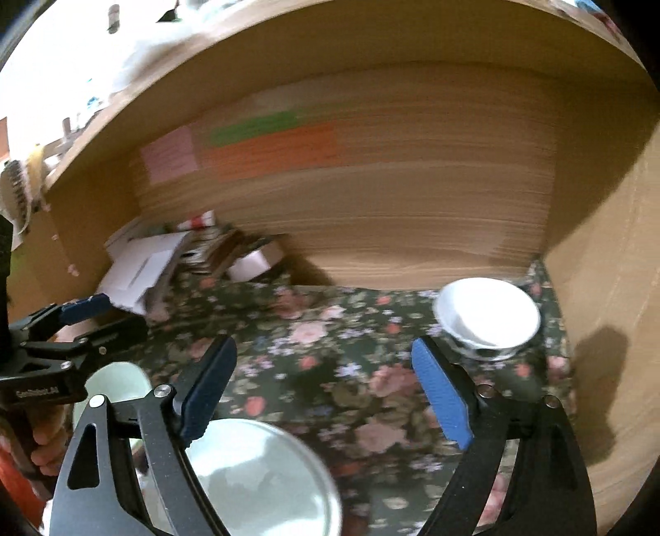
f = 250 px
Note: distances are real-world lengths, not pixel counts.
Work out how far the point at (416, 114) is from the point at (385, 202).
Roughly 13 cm.

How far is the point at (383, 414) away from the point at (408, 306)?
Roughly 18 cm.

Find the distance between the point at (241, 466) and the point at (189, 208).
Roughly 44 cm.

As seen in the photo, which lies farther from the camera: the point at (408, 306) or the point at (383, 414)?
The point at (408, 306).

